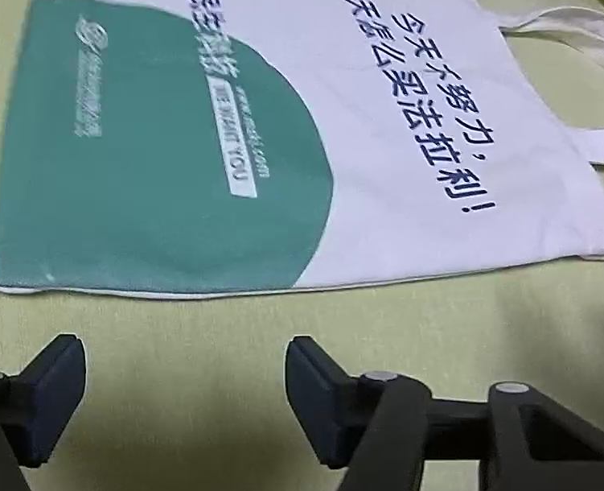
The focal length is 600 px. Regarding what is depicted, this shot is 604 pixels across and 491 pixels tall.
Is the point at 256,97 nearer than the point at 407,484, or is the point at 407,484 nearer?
the point at 407,484

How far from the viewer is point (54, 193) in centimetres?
27.3

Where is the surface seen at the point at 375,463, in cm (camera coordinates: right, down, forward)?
(1.1, 3.0, 8.0)

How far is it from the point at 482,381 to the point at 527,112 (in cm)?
19.9

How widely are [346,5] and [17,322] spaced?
0.325 m

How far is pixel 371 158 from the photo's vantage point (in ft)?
1.084

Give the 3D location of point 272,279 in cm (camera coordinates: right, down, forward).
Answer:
(-1.3, 1.5, 27.1)

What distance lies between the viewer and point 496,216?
0.316 m

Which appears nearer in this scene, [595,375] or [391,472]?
[391,472]

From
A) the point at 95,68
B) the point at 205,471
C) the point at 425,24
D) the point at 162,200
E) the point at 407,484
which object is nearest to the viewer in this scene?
the point at 407,484

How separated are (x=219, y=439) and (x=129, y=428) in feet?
0.120

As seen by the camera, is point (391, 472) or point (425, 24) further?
point (425, 24)

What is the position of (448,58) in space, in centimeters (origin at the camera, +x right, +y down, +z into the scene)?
(11.0, -13.2, 41.3)

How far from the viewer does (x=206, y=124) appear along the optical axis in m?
0.320

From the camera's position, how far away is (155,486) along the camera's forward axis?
21.9cm

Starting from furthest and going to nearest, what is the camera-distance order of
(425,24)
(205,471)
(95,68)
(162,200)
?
(425,24), (95,68), (162,200), (205,471)

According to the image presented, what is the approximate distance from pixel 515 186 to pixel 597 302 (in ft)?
0.277

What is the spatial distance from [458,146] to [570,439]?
0.286 meters

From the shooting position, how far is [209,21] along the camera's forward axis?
1.259 feet

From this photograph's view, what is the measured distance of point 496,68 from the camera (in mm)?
412

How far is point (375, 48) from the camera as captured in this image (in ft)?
1.306

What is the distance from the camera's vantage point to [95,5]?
37.1 centimetres

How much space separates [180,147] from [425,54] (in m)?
0.205
